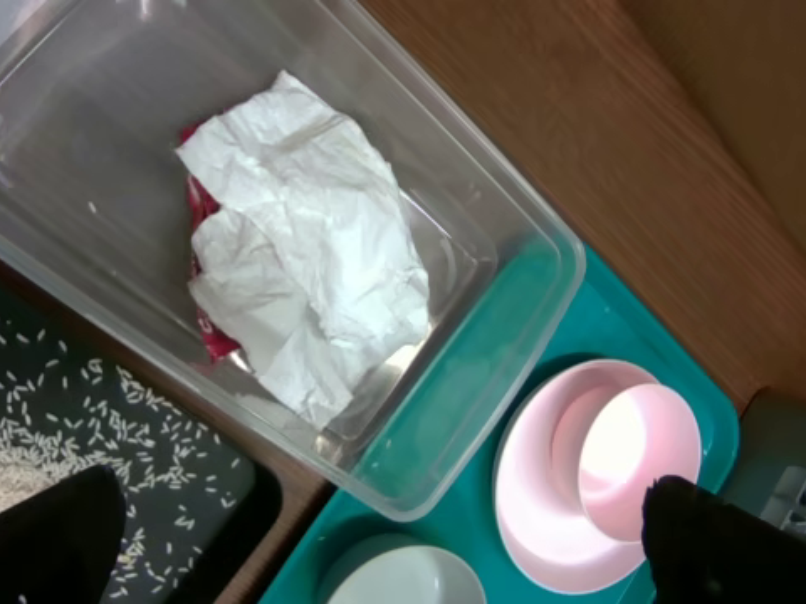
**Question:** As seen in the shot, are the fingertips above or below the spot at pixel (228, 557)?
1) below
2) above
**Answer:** 2

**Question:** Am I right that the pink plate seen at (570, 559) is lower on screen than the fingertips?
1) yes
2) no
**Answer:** 1

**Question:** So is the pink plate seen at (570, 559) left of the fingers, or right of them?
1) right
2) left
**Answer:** 1

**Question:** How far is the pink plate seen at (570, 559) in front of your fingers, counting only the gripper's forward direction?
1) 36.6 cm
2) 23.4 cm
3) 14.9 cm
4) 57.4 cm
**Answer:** 2

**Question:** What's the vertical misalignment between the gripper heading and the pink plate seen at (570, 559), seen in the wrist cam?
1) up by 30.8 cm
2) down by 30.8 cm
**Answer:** 2

